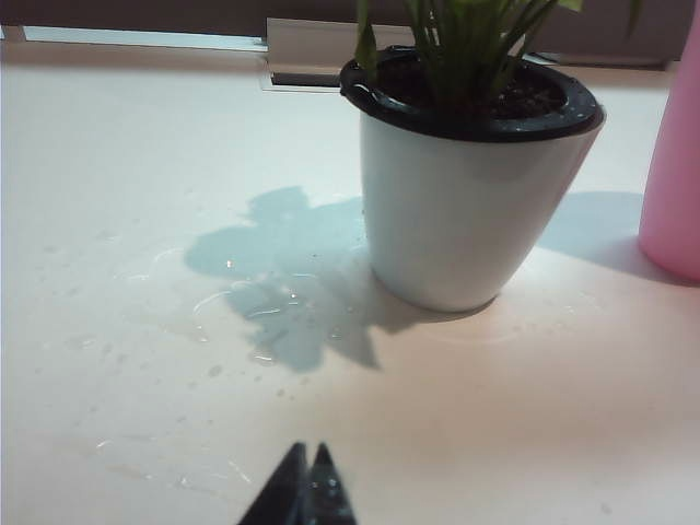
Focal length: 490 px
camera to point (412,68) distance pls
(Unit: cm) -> ~27.2 centimeters
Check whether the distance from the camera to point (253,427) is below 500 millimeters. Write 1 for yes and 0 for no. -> 1
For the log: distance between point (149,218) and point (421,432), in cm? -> ~24.8 centimeters
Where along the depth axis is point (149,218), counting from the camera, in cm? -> ~36.4 centimeters
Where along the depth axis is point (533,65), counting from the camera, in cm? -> ~29.0 centimeters
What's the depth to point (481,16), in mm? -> ~229 millimeters
